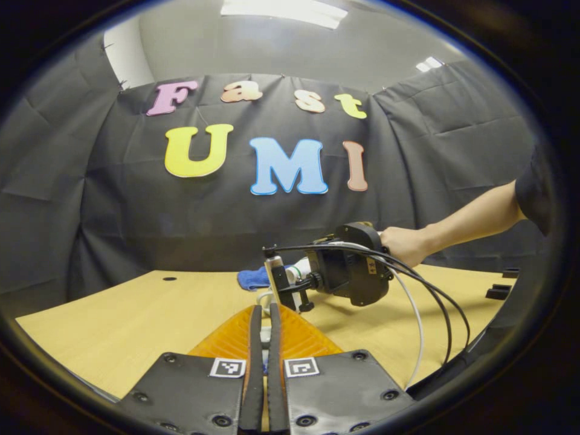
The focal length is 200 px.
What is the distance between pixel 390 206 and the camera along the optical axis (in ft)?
3.31

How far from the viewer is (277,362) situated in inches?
2.42

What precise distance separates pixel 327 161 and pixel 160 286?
3.292 feet

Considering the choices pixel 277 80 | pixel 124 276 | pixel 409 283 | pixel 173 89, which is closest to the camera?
pixel 409 283

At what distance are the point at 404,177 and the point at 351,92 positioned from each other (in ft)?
2.81

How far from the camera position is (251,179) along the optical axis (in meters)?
0.86

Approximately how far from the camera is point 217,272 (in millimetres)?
797

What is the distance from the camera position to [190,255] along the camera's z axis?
778 mm

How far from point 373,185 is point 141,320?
121.2cm

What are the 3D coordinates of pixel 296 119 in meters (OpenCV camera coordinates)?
(0.057, -0.643, 0.972)

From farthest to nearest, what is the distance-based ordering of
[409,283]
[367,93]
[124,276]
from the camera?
1. [367,93]
2. [124,276]
3. [409,283]

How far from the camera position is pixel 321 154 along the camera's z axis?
3.168 ft

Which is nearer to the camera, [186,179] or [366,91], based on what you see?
[186,179]

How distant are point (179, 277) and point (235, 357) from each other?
782mm

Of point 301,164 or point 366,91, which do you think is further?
point 366,91

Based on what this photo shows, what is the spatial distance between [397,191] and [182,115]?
1350 mm

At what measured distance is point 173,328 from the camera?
0.859 ft

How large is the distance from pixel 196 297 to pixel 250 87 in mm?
1336

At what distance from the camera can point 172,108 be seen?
79.7cm

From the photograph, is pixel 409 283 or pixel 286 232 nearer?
pixel 409 283

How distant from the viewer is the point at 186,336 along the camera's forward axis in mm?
245

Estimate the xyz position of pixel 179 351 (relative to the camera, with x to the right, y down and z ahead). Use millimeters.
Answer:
(-166, 249, 192)

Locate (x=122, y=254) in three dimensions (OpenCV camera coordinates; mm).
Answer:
(-818, 212, 658)
